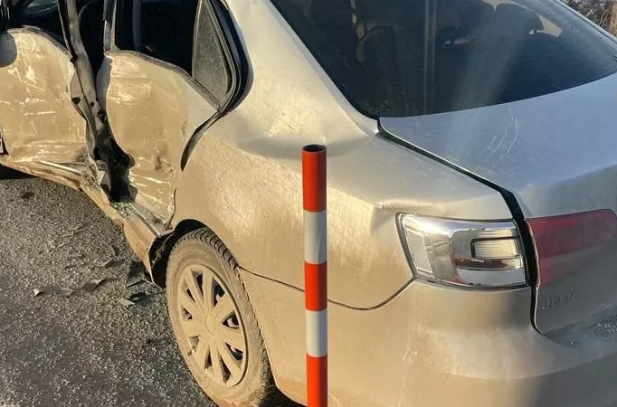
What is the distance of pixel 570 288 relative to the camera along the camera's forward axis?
77.1 inches

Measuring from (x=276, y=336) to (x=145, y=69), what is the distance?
135 centimetres

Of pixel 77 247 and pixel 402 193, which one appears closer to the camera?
pixel 402 193

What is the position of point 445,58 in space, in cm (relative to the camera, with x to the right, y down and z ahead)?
(47, -50, 256)

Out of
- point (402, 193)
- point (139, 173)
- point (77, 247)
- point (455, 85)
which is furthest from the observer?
point (77, 247)

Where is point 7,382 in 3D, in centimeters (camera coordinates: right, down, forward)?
(-122, 73, 289)

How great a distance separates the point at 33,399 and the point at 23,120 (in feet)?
6.24

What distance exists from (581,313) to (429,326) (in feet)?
1.38

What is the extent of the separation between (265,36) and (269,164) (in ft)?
1.66

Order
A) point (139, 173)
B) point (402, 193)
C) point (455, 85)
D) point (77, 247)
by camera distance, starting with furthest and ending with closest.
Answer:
point (77, 247), point (139, 173), point (455, 85), point (402, 193)

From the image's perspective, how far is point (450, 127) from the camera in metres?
2.20

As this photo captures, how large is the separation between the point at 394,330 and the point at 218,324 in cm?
87

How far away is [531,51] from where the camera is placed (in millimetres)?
2716

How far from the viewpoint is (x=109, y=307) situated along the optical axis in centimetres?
344

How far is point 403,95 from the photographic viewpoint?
7.76 ft

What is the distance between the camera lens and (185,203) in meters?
2.68

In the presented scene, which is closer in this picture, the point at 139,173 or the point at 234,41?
the point at 234,41

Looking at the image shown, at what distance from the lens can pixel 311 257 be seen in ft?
5.76

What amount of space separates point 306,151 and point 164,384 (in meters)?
1.62

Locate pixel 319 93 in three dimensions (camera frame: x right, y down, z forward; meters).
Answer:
(0.03, -0.35, 2.32)

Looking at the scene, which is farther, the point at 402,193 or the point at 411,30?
the point at 411,30

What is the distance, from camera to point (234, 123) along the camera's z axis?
2483mm

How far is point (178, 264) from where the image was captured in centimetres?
281
